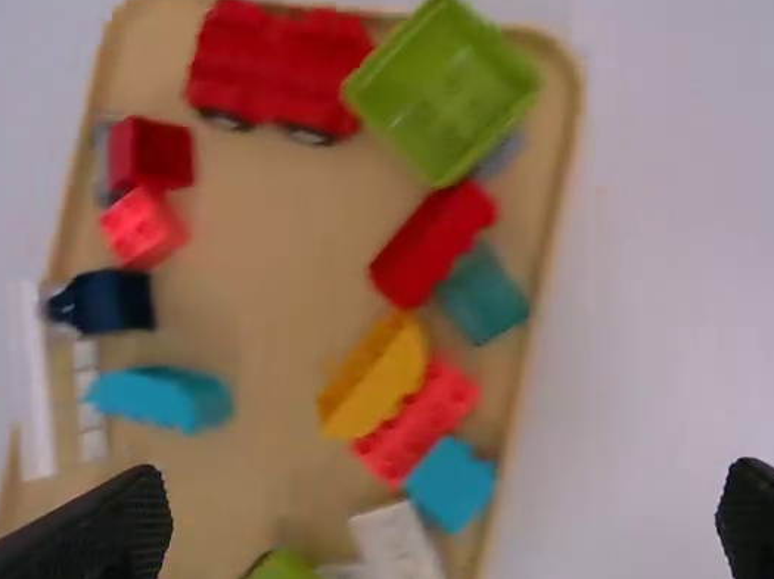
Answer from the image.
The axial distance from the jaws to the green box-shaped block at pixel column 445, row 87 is 19.5 cm.
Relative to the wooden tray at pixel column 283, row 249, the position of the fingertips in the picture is lower.
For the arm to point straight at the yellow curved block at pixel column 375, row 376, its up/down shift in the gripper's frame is 7.4 cm down.
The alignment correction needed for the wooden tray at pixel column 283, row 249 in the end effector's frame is 8.3 cm left and 4.2 cm down.
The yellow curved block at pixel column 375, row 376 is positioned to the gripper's left.
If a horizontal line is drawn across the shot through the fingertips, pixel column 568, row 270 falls above it.
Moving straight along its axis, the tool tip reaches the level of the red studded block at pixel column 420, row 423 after 14.1 cm.
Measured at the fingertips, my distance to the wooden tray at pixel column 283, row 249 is 22.7 cm.
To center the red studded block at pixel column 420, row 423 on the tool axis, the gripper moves 1.1 cm left and 10.2 cm down.
